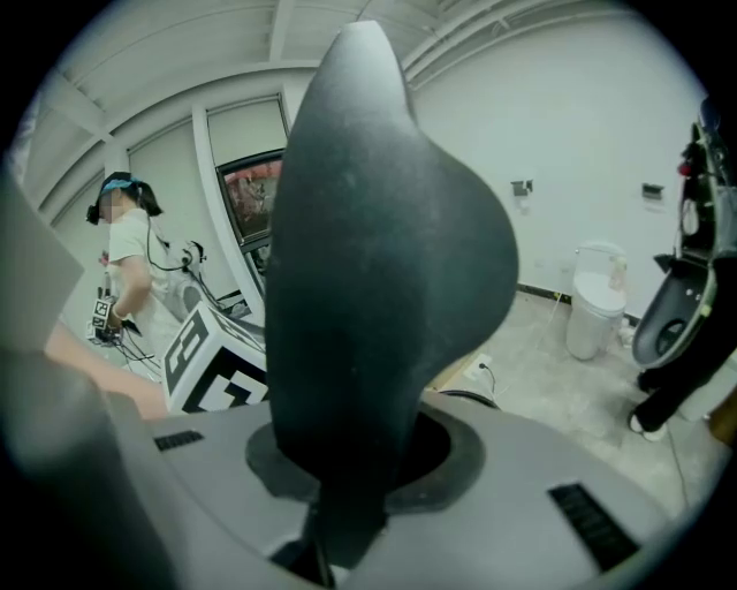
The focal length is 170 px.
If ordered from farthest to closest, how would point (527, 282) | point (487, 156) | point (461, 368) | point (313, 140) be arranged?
point (527, 282), point (487, 156), point (461, 368), point (313, 140)

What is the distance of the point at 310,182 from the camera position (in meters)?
0.047

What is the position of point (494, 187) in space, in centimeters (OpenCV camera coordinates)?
(121.6, -106.1, 131.8)

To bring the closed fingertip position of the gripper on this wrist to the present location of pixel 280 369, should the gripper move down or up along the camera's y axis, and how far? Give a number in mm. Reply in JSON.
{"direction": "up", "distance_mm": 29}

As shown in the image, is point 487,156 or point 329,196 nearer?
point 329,196

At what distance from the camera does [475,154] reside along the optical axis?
51.32 inches

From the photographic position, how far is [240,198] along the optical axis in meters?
1.285

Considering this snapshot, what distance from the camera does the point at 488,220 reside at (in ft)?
0.169

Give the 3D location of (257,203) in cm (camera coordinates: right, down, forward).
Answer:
(-107.5, -88.4, 137.7)

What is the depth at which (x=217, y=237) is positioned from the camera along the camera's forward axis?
1.190 metres

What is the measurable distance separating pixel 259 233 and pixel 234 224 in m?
0.257

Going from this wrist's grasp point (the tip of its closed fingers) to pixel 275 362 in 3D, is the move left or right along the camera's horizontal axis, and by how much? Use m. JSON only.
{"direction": "left", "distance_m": 0.024}

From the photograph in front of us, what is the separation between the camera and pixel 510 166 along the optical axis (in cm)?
109.2

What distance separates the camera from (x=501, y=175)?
1206mm

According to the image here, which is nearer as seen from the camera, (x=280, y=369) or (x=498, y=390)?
(x=280, y=369)

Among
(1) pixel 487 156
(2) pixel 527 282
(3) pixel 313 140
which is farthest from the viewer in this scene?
(2) pixel 527 282

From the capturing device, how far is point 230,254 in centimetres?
118.1

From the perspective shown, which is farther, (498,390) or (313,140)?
(498,390)

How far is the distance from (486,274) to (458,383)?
3.597ft

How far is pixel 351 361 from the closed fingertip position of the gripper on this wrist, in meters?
0.062

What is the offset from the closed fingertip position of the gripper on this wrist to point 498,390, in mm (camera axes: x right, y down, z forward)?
(707, 463, 648)

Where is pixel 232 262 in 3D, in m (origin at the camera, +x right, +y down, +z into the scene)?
(-1.139, -0.278, 1.203)

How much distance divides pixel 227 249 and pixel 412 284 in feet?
5.427

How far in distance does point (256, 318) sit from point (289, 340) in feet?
5.614

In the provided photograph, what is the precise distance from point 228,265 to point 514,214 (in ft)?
8.797

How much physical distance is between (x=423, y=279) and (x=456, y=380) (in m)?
1.115

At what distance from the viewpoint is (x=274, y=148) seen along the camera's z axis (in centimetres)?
123.0
